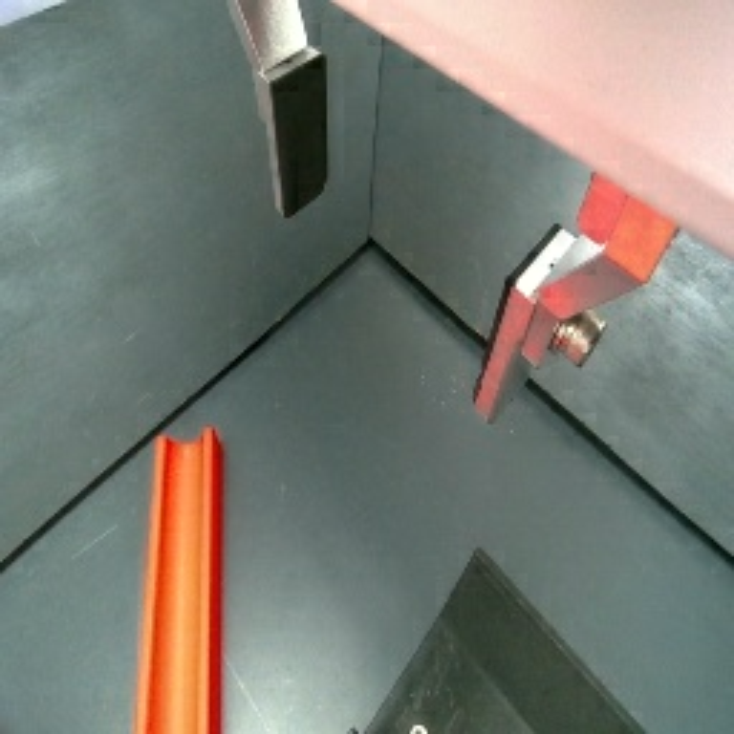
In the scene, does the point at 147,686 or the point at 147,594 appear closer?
the point at 147,686

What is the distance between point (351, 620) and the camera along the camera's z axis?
0.883ft

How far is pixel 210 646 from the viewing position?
0.24 meters

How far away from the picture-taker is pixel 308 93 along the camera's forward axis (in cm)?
12.3

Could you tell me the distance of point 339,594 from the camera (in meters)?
0.28

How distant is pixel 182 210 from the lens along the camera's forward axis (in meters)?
0.32

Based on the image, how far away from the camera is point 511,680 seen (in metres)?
0.24

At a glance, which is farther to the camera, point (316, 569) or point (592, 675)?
point (316, 569)

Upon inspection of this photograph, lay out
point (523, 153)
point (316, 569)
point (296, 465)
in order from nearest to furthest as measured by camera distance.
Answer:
point (316, 569), point (296, 465), point (523, 153)

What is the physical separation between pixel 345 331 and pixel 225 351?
9.6 cm

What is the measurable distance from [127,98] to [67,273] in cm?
9.8

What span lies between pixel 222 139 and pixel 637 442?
33.8 centimetres

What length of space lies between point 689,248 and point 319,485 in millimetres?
271

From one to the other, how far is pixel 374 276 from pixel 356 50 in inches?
5.88

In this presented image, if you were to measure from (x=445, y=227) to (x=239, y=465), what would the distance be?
0.22 meters

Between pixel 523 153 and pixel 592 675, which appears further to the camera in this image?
pixel 523 153

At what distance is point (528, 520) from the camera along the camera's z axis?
0.30 meters

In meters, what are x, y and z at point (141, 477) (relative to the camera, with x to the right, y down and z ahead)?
(-0.151, 0.056, 0.313)

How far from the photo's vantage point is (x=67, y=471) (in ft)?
0.97

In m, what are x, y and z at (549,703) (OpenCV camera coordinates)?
(0.099, 0.130, 0.231)

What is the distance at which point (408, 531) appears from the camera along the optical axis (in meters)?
0.29

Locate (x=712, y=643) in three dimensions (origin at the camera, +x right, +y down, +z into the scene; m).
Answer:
(0.208, 0.121, 0.262)

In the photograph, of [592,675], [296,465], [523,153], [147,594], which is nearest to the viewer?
[592,675]
